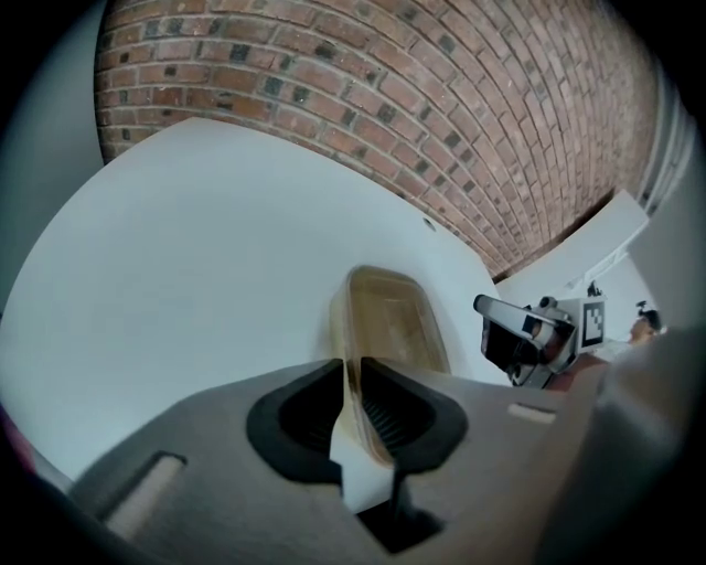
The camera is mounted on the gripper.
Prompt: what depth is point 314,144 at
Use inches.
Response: It's roughly 13.5 inches from the lens.

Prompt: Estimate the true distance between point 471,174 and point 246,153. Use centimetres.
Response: That's roughly 62.4 centimetres.

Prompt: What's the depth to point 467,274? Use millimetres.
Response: I'd say 474 millimetres.

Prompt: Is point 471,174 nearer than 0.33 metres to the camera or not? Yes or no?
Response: no

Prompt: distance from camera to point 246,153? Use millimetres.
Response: It's 226 millimetres away.

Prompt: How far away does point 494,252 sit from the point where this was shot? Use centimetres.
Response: Roughly 79.8 centimetres from the viewpoint.

